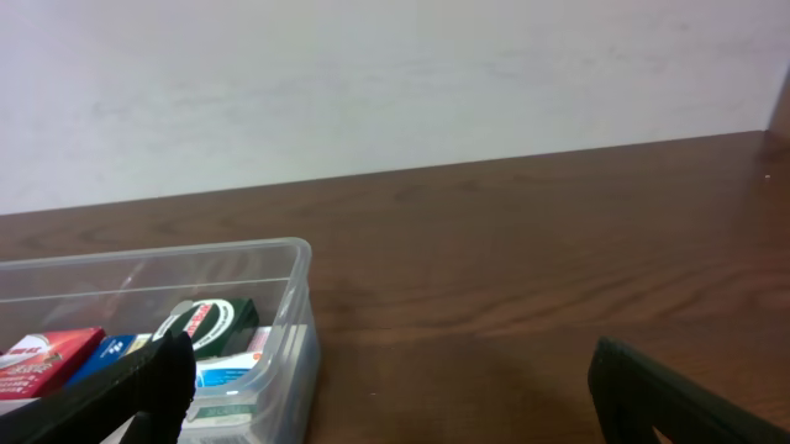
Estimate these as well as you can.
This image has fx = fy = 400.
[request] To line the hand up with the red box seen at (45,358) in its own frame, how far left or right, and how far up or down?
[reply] left by 25.6 centimetres and down by 14.3 centimetres
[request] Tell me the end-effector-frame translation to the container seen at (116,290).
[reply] left by 22.0 centimetres, down by 11.1 centimetres and forward by 19.1 centimetres
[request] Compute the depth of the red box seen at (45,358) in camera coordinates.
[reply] about 29.3 centimetres
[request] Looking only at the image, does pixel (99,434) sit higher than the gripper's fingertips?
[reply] no
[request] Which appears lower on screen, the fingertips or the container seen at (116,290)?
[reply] the fingertips
